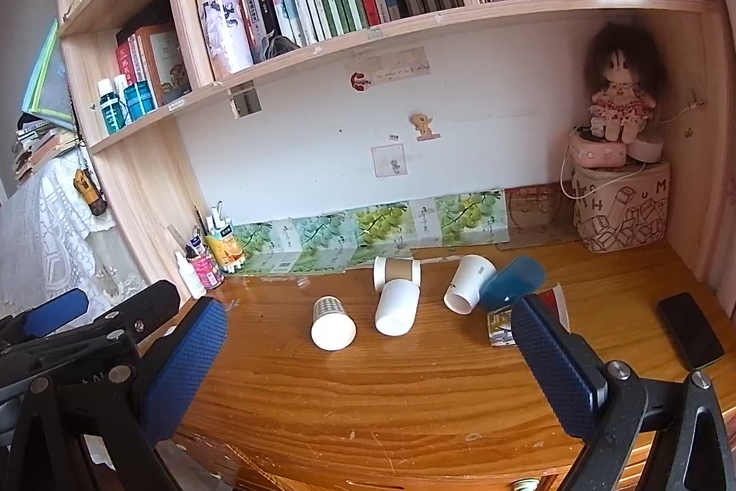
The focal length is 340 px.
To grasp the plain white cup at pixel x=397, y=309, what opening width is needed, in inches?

2.4 in

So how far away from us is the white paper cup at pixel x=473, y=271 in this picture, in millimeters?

530 mm

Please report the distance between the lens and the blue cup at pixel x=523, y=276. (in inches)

19.4 in

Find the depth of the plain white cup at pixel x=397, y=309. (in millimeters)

510 mm

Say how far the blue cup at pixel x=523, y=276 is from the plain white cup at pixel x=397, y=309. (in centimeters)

20.6 cm

